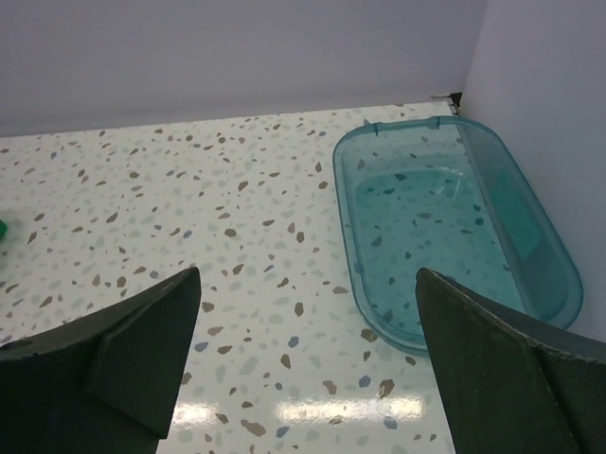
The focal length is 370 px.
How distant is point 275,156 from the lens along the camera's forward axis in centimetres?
68.8

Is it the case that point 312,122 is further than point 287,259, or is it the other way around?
point 312,122

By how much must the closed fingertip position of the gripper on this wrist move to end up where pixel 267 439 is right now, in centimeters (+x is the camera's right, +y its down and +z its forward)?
(-4.7, 21.3, 26.3)

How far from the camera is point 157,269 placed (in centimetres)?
56.3

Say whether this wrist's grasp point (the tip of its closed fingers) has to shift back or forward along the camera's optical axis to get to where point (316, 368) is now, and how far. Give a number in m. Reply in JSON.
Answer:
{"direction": "forward", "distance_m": 0.305}

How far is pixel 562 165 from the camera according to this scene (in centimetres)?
45.2

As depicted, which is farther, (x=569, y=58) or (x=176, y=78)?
(x=176, y=78)

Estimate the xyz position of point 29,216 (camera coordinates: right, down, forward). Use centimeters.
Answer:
(-50.0, -3.0, 65.5)

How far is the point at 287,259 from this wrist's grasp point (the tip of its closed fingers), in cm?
40.5

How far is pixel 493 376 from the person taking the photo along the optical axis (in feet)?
0.285

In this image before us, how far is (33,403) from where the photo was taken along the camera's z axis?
6.1 cm

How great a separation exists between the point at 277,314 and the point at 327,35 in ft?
1.661

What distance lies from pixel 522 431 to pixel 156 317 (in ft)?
0.311

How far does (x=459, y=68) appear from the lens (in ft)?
2.385

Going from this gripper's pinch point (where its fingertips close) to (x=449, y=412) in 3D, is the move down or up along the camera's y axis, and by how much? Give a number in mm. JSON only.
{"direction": "down", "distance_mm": 38}

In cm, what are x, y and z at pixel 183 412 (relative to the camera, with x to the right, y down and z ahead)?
(-15.1, 21.3, 43.7)

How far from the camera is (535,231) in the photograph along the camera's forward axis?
0.463 m

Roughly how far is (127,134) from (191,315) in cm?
75.6

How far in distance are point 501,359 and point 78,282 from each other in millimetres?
623

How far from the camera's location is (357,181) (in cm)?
62.9

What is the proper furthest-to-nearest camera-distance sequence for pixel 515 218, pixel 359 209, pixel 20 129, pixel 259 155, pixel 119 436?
1. pixel 20 129
2. pixel 259 155
3. pixel 359 209
4. pixel 515 218
5. pixel 119 436

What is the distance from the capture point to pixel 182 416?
435 mm

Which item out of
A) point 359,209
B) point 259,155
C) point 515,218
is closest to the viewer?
point 515,218

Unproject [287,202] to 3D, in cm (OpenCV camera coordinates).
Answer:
(-3.8, -5.0, 61.8)

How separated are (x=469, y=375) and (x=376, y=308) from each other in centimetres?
40.2

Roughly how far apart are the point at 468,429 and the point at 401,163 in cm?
57.7
